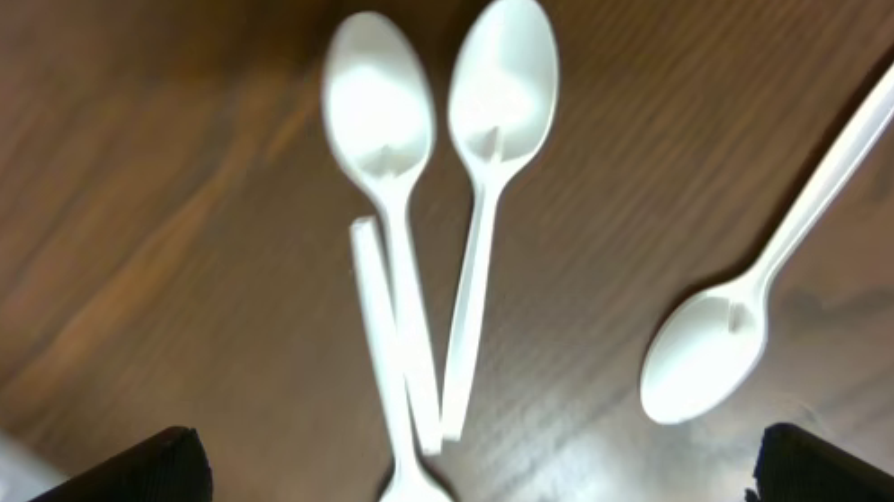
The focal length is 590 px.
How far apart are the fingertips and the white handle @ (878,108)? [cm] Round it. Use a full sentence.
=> Measured at the fingertips, my distance to the white handle @ (878,108) is 21 cm.
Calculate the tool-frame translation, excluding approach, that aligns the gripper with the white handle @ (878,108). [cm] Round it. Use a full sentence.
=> In the gripper frame, pointing the fingers straight at the white handle @ (878,108) calls for a shift of 15 cm right and 3 cm up.
